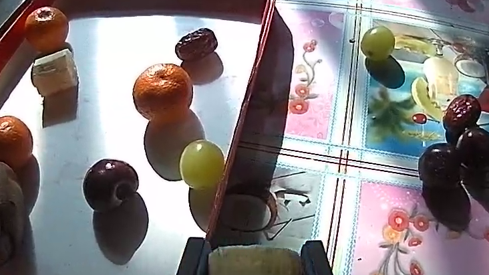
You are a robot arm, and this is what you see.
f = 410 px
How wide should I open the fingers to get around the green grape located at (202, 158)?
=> 23 millimeters
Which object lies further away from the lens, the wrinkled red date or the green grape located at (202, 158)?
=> the wrinkled red date
